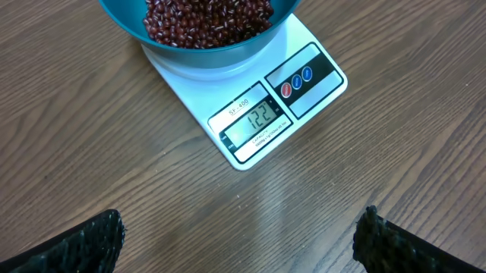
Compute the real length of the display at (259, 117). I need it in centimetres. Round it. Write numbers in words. Five centimetres
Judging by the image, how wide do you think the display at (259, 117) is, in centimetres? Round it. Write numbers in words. Two centimetres
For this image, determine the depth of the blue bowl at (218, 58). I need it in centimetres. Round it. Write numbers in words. Nineteen centimetres
